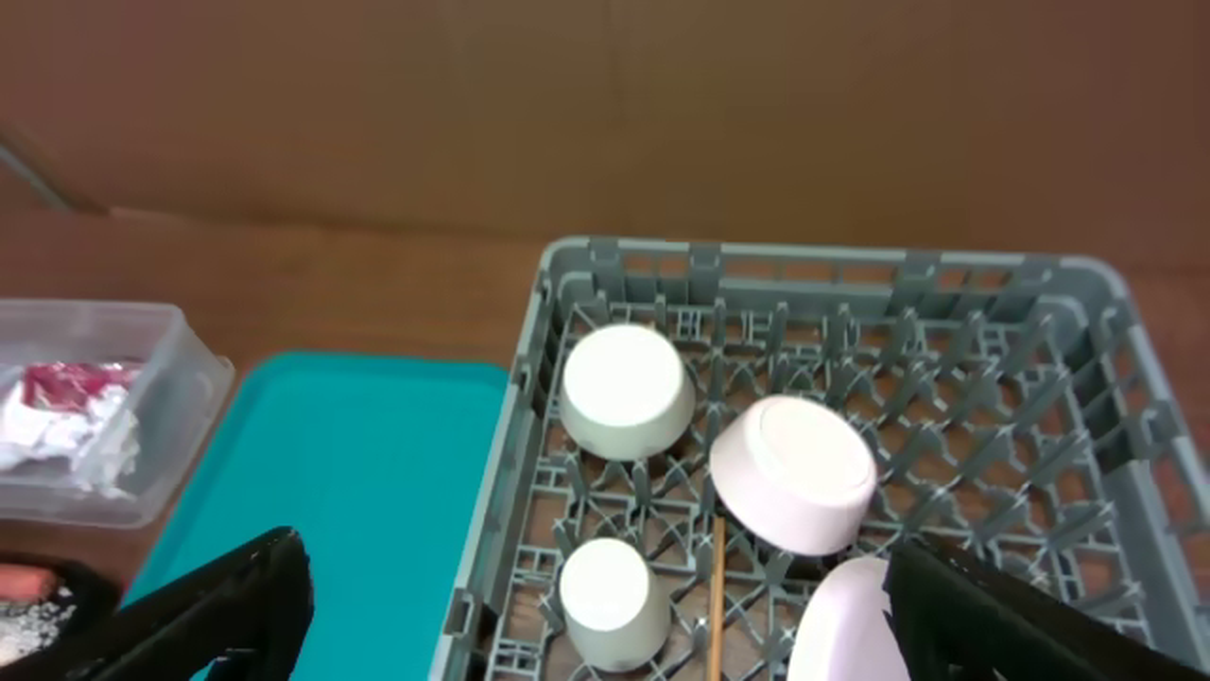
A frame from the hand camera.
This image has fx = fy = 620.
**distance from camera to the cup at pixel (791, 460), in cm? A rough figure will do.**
41 centimetres from the camera.

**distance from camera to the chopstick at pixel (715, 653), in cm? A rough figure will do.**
44 centimetres from the camera.

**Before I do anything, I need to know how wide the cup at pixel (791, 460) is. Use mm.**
Maybe 108 millimetres.

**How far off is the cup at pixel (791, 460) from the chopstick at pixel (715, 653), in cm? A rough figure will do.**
It's about 16 centimetres.

